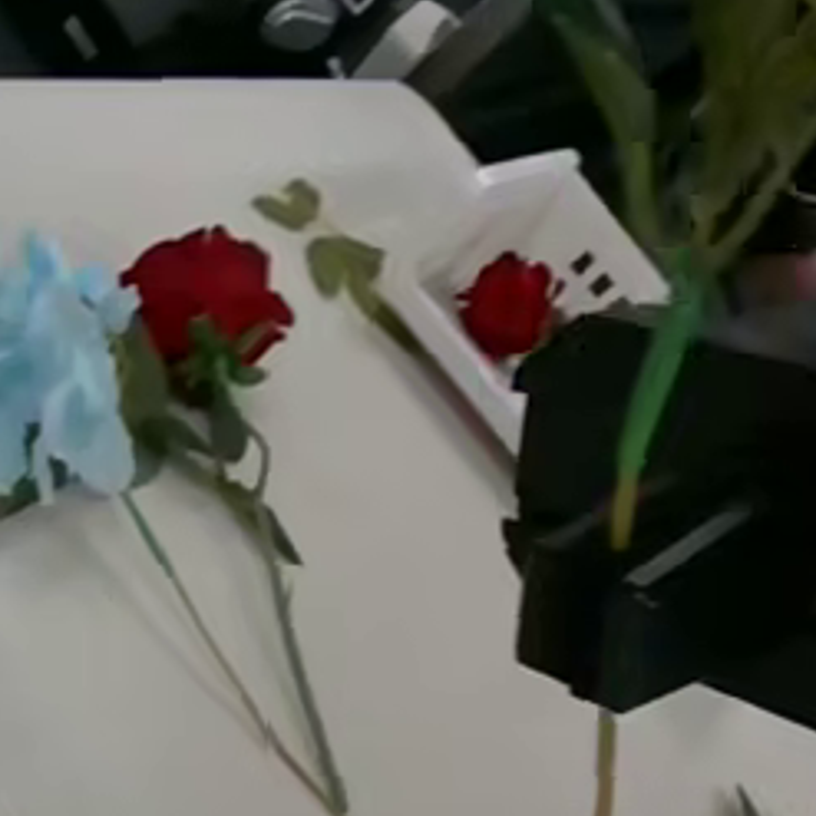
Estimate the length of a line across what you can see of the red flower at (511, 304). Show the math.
Actual span ≈ 7.4 cm
Edges: (474, 342), (547, 270)
Span in the image = √((547 - 474)² + (342 - 270)²) = 103 px
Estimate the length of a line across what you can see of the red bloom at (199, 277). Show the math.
Actual span ≈ 5.8 cm
Edges: (181, 236), (228, 342)
Span in the image = √((228 - 181)² + (342 - 236)²) = 116 px
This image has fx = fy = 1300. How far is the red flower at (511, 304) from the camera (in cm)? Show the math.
Distance from the camera = focal length · actual span / span in the image = 1300 · 7.4 / 103 = 93.4 cm
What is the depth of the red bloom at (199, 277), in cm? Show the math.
Distance from the camera = focal length · actual span / span in the image = 1300 · 5.8 / 116 = 65.0 cm
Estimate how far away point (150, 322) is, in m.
0.649
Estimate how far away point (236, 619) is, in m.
0.625
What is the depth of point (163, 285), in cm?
64.6
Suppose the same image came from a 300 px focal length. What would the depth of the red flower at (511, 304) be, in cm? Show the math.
Distance from the camera = focal length · actual span / span in the image = 300 · 7.4 / 103 = 21.6 cm
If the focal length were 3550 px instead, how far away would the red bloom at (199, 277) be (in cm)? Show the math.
Distance from the camera = focal length · actual span / span in the image = 3550 · 5.8 / 116 = 177.5 cm
